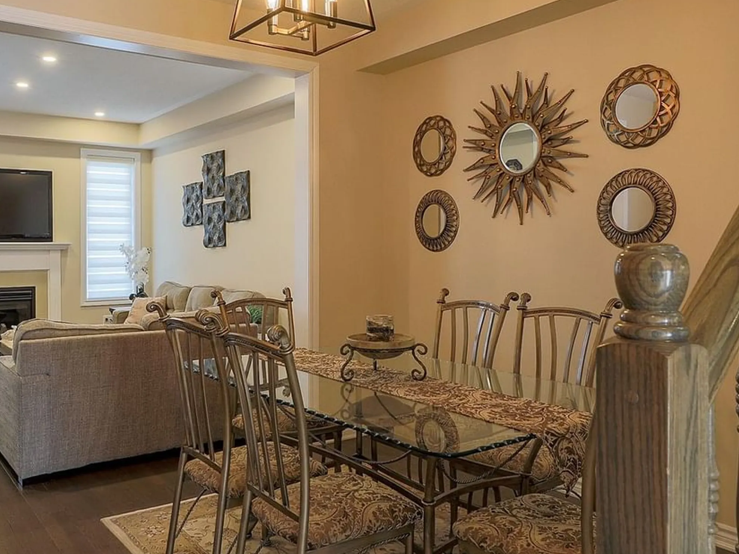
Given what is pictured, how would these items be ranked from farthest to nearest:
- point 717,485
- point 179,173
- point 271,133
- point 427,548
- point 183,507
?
point 179,173 → point 271,133 → point 183,507 → point 427,548 → point 717,485

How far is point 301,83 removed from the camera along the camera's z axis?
4455 millimetres

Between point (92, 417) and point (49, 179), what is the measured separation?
4530 mm

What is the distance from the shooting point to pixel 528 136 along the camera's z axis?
3.91m

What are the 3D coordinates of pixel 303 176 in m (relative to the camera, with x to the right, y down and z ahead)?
(-0.45, -0.67, 4.45)

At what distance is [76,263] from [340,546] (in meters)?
6.40

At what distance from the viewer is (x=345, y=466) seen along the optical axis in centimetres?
279

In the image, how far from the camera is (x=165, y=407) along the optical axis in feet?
12.8

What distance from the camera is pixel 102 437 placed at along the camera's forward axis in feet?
12.0

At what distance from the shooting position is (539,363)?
299 cm

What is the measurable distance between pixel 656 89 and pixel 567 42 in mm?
575

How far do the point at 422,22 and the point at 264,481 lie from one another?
119 inches

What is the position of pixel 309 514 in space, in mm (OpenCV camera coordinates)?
(-189, 715, 2034)

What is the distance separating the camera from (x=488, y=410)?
2.25 meters

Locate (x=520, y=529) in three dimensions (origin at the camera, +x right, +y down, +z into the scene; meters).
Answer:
(0.41, 0.72, 2.01)

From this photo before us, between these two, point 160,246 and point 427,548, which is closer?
point 427,548

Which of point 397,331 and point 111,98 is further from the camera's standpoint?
point 111,98

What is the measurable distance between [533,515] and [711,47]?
2277mm

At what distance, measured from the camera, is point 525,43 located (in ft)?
12.9

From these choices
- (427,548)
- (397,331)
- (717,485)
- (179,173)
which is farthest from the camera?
(179,173)

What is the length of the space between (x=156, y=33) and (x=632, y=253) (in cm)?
350

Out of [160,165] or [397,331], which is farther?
[160,165]

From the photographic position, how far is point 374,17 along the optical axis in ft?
14.4
